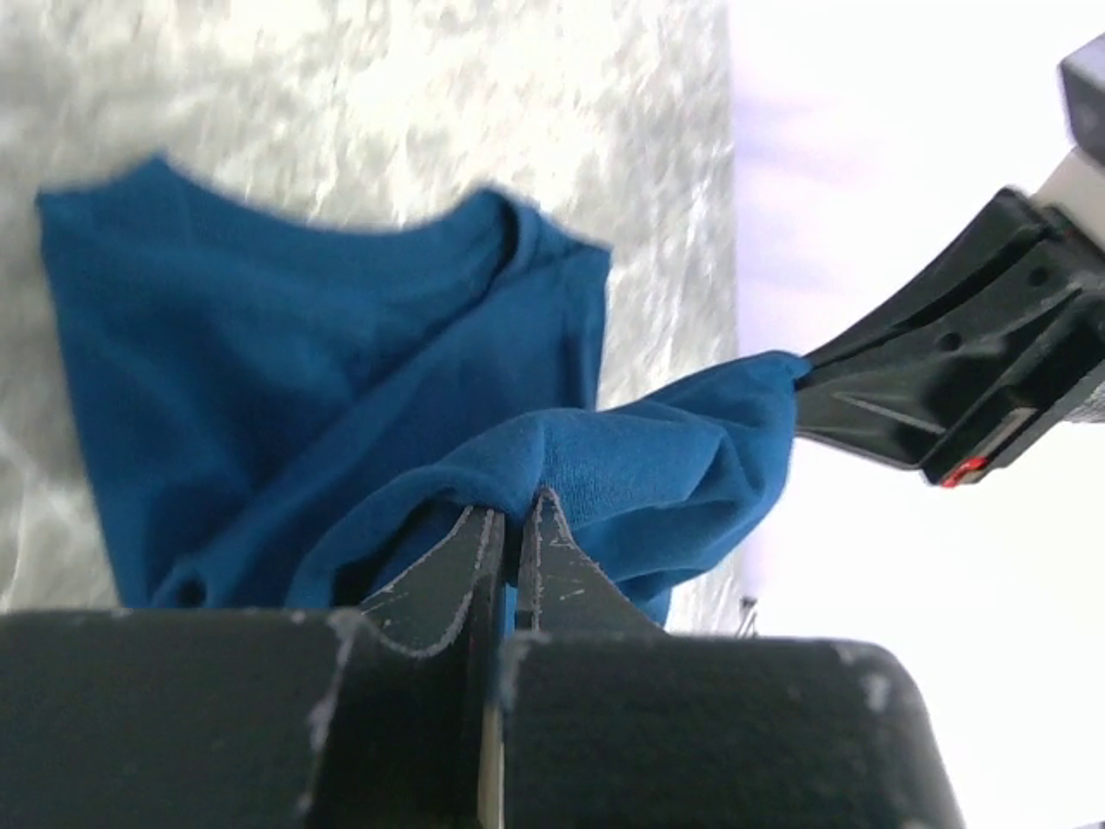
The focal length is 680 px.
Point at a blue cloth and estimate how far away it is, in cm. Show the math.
Location: (297, 396)
Edges: (70, 381), (793, 400)
Apparent span = √((793 - 70)² + (400 - 381)²) = 723 px
Real span ≈ 20.7 cm
Distance from the camera = focal length × real span / apparent span = 680 × 20.7 / 723 = 19.5 cm
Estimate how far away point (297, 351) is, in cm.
20.5
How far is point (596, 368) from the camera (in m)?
0.34
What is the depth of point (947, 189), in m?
0.49
